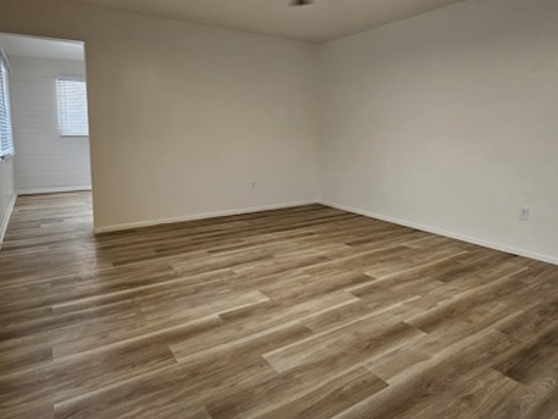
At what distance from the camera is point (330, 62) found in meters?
5.40

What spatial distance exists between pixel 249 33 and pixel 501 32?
314 cm

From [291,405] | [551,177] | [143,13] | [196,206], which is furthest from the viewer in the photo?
[196,206]

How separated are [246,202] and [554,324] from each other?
392 centimetres

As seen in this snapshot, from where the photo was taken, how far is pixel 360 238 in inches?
161

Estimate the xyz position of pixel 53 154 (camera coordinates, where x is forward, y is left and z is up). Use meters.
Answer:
(7.13, 4.17, 1.08)

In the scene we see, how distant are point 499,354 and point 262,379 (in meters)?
1.26

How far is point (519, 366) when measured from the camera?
74.8 inches

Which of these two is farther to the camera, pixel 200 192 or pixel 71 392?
pixel 200 192

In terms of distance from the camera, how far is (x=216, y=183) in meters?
5.13

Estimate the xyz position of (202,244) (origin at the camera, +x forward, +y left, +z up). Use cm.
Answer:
(399, 78, -33)

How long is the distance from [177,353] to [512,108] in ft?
11.4

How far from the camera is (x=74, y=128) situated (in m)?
7.18

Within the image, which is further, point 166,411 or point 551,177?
point 551,177

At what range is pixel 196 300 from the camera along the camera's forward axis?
8.96ft

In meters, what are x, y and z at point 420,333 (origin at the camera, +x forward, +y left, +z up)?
(2.22, -0.84, -0.71)

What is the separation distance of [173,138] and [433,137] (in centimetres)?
319

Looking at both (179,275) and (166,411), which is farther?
(179,275)

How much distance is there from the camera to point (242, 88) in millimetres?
5052

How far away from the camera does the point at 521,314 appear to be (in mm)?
2380

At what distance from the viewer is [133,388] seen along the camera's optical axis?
6.13 feet

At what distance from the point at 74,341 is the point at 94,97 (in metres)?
2.92

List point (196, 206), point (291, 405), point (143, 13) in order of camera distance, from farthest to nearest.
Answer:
point (196, 206) > point (143, 13) > point (291, 405)
